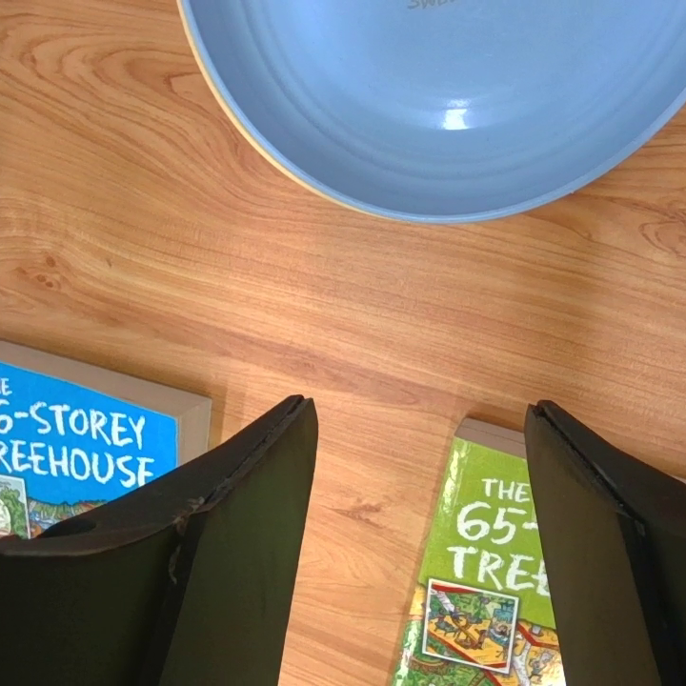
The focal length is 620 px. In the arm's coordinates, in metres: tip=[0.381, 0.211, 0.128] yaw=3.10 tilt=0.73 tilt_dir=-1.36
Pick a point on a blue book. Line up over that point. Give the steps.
Blue book: at (71, 430)
Where the gripper would land: (478, 334)
Offset right in the image ≈ -0.189 m
Offset up in the image ≈ -0.047 m
Image right, in the arm's axes = (cos(yaw), sin(yaw)) = (cos(3.10), sin(3.10)) = (-0.999, 0.042)
Image up, in the arm's axes = (-sin(yaw), cos(yaw)) = (-0.042, -0.999)
Move = offset right × image right + offset up × image up = -0.189 × (-0.999, 0.042) + (-0.047) × (-0.042, -0.999) = (0.191, 0.039) m
Target = tip + move = (0.381, 0.211) + (0.191, 0.039) = (0.572, 0.250) m
Length of the move = √(0.191² + 0.039²) = 0.195 m
Lined up already (within 0.02 m)? 0.195 ≥ 0.02, so no
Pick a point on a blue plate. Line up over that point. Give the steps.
Blue plate: at (445, 110)
Where the gripper would land: (478, 334)
Offset right in the image ≈ -0.011 m
Offset up in the image ≈ 0.088 m
Image right, in the arm's axes = (cos(yaw), sin(yaw)) = (cos(3.10), sin(3.10)) = (-0.999, 0.042)
Image up, in the arm's axes = (-sin(yaw), cos(yaw)) = (-0.042, -0.999)
Move = offset right × image right + offset up × image up = -0.011 × (-0.999, 0.042) + 0.088 × (-0.042, -0.999) = (0.007, -0.088) m
Target = tip + move = (0.381, 0.211) + (0.007, -0.088) = (0.388, 0.123) m
Length of the move = √(0.007² + (-0.088)²) = 0.088 m
Lined up already (within 0.02 m)? 0.088 ≥ 0.02, so no
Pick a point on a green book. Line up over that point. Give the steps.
Green book: at (478, 627)
Where the gripper would land: (478, 334)
Offset right in the image ≈ 0.004 m
Offset up in the image ≈ -0.122 m
Image right, in the arm's axes = (cos(yaw), sin(yaw)) = (cos(3.10), sin(3.10)) = (-0.999, 0.042)
Image up, in the arm's axes = (-sin(yaw), cos(yaw)) = (-0.042, -0.999)
Move = offset right × image right + offset up × image up = 0.004 × (-0.999, 0.042) + (-0.122) × (-0.042, -0.999) = (0.001, 0.122) m
Target = tip + move = (0.381, 0.211) + (0.001, 0.122) = (0.382, 0.333) m
Length of the move = √(0.001² + 0.122²) = 0.122 m
Lined up already (within 0.02 m)? 0.122 ≥ 0.02, so no
